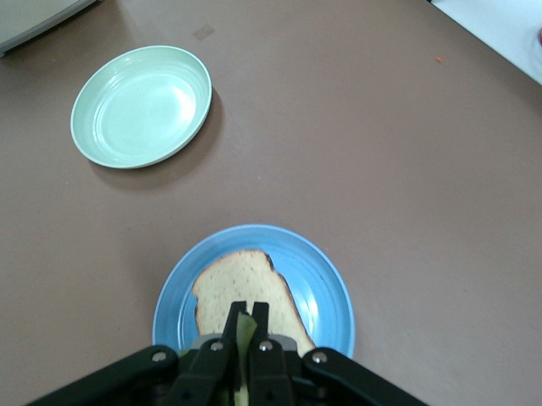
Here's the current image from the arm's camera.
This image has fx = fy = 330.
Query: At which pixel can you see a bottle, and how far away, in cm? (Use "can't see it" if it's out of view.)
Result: can't see it
Query: Point to the mint plate. (Use "can't see it" if it's out of view.)
Result: 141,105
Query: I'm wondering how far the point at 456,128 is from the point at 347,33.
Result: 20.7cm.
